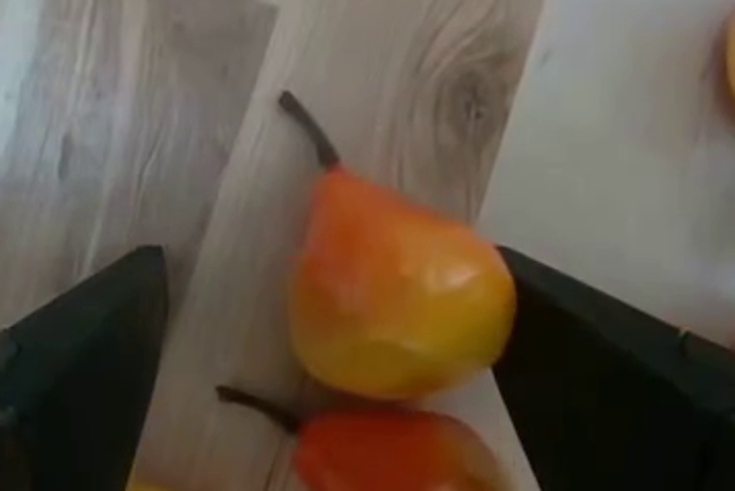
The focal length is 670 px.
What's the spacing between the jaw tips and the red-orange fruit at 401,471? 3.1 cm
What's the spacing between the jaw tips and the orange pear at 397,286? 2.2 cm
